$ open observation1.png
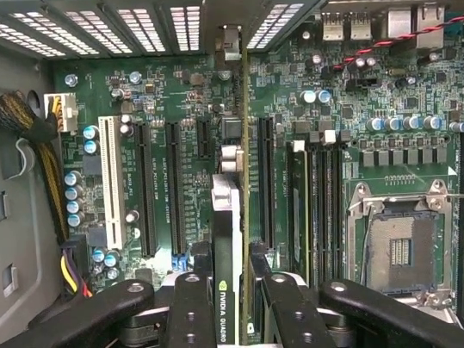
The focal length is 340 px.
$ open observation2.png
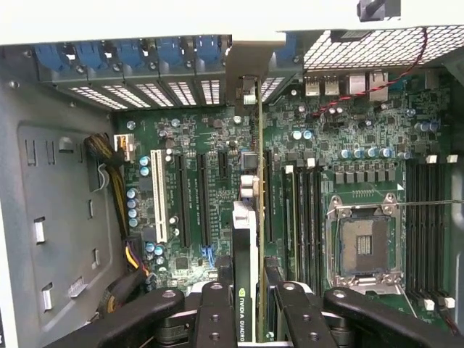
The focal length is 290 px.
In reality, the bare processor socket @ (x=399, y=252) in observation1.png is 8cm wide.
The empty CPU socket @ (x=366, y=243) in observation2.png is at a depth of 29cm.
